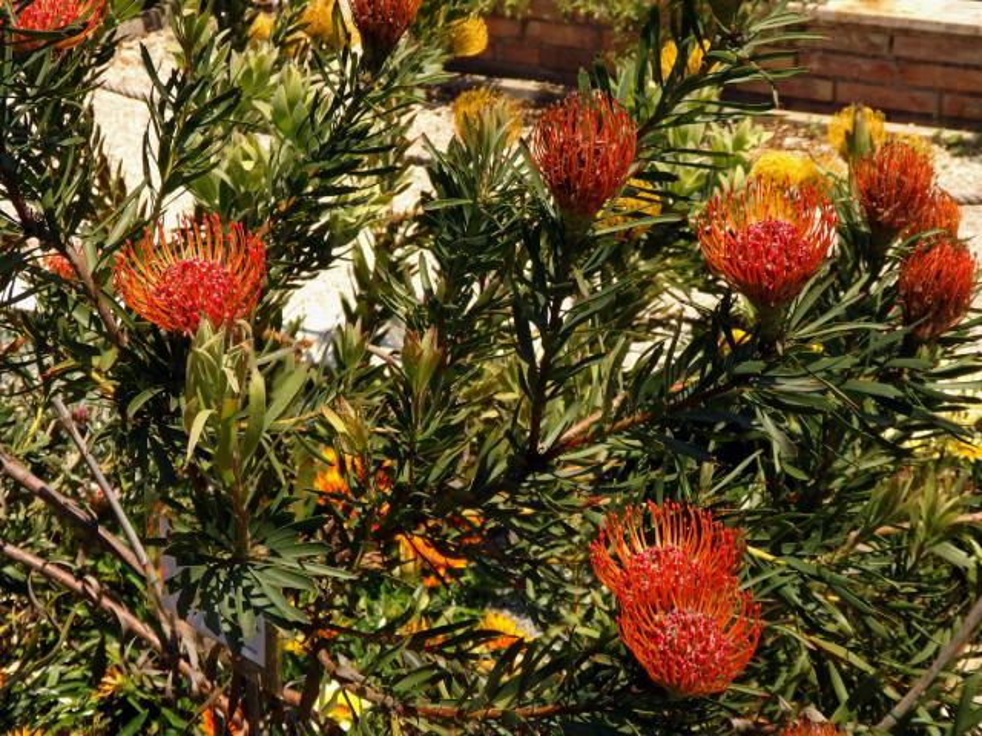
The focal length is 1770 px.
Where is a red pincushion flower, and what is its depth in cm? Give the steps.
Position in the image: (663, 551)
Endpoints: (591, 558), (743, 545)
Span in pixels = sqrt((743 - 591)^2 + (558 - 545)^2) = 153 px
Physical span: about 9.3 cm
Distance = focal length * physical span / span in pixels = 1770 * 9.3 / 153 = 107.6 cm
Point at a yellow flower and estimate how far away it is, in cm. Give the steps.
Position in the image: (787, 169)
Endpoints: (754, 164), (821, 174)
Span in pixels = sqrt((821 - 754)^2 + (174 - 164)^2) = 68 px
Physical span: about 6.3 cm
Distance = focal length * physical span / span in pixels = 1770 * 6.3 / 68 = 164.0 cm
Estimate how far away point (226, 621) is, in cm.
108.1
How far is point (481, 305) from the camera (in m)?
1.231
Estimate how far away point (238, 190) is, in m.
1.265
